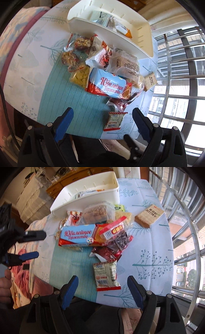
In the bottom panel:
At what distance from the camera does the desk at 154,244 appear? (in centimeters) 19.8cm
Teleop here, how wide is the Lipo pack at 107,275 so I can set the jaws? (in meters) 0.059m
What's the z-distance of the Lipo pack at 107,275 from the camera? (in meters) 0.196m
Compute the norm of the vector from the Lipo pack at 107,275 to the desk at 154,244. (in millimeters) 166mm
